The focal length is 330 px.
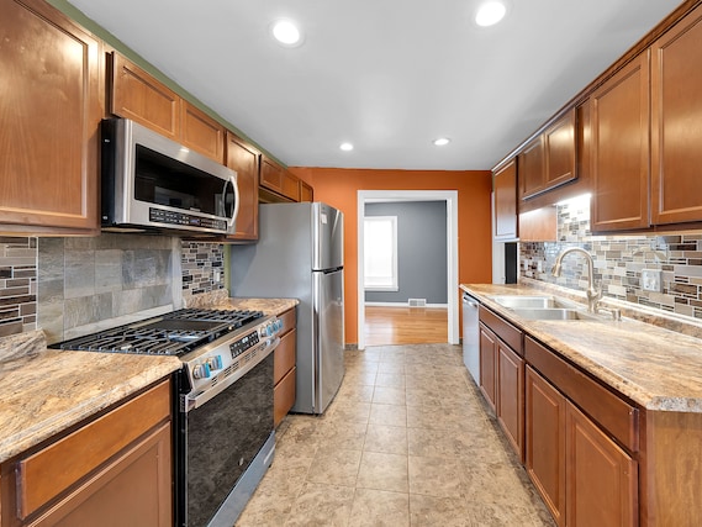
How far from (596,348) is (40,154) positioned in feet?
6.89

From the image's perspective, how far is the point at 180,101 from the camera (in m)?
1.68

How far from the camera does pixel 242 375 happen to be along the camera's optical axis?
1583 mm

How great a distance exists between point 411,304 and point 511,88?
5.21 meters

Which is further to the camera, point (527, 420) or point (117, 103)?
point (527, 420)

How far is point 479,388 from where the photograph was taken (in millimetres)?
2864

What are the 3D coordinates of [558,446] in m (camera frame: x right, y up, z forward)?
(0.89, -0.78, 1.42)

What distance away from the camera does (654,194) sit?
4.47 feet

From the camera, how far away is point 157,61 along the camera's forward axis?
1.84 m

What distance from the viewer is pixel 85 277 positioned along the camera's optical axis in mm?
1528

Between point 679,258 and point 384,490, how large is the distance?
6.26 feet

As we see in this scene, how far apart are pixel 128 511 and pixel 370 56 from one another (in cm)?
220

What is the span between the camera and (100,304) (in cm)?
160

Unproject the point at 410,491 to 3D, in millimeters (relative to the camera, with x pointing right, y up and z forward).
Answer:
(319, -1238, 1783)

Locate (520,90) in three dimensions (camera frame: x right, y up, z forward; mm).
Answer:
(1111, 1138, 2176)

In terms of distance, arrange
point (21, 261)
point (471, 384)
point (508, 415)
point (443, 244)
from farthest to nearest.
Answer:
point (443, 244)
point (471, 384)
point (508, 415)
point (21, 261)

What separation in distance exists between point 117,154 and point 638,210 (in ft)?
7.10

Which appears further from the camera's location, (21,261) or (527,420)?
(527,420)

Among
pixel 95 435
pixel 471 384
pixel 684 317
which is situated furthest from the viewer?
pixel 471 384

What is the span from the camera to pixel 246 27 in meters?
1.57

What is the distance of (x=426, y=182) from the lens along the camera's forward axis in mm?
4256

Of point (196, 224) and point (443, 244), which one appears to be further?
point (443, 244)

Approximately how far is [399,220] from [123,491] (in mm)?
6392
